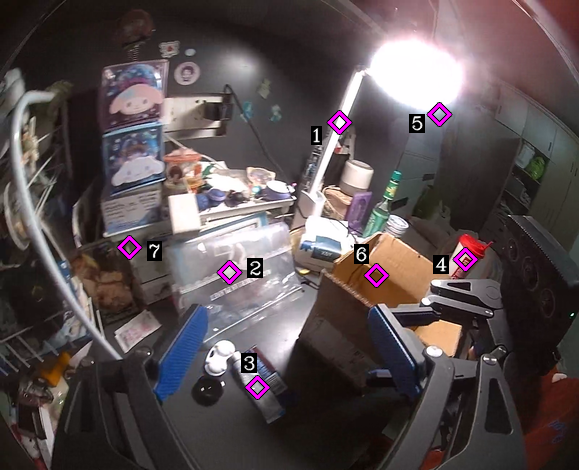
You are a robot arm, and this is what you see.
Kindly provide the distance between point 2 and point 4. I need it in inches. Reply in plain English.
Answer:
Close to 21.6 in.
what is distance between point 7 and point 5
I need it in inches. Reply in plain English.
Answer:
78.9 in or so.
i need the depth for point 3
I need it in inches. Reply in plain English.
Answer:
It's about 10.4 in away.
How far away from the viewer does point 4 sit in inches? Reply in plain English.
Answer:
Point 4 sits about 16.9 in away.
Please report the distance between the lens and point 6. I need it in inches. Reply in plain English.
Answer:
I'd estimate 14.2 in.
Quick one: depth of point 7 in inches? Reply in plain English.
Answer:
Point 7 sits about 10.5 in away.
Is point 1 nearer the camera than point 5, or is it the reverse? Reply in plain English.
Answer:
Going with point 1.
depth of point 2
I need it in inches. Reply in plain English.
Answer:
Point 2 sits about 13.6 in away.
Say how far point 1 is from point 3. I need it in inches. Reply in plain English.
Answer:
My estimate is 19.4 in.
